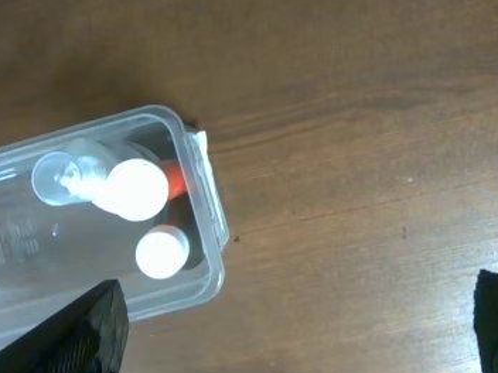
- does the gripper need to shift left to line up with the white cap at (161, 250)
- Yes
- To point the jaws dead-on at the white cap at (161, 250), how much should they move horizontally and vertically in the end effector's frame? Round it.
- 7 cm left, 11 cm down.
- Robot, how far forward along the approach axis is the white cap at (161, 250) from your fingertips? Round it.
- 15 cm forward.
